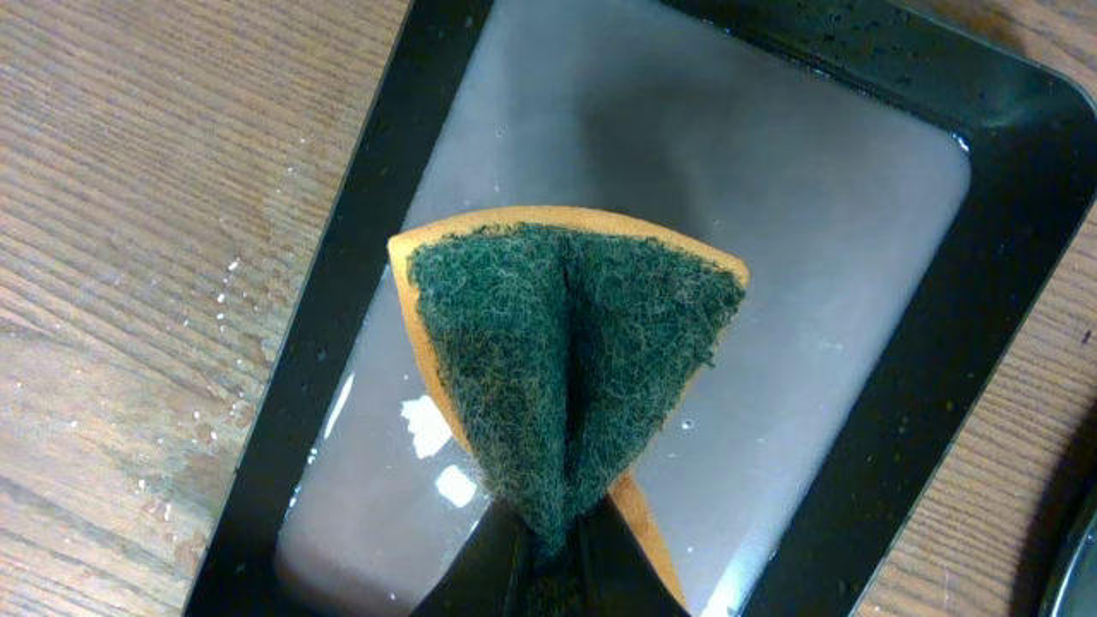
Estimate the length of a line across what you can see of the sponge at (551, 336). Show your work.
True size ~ 4.4 cm
Edge pixels: (513, 508), (580, 210)
Size in the image = sqrt((580 - 513)**2 + (508 - 210)**2) = 305 px
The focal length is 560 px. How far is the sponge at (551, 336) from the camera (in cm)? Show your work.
Distance = focal length * true size / size in the image = 560 * 4.4 / 305 = 8.1 cm
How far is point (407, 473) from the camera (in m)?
0.21
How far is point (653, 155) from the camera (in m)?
0.19
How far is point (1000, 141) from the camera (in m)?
0.17
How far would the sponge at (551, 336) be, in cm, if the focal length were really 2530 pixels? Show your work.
Distance = focal length * true size / size in the image = 2530 * 4.4 / 305 = 36.5 cm
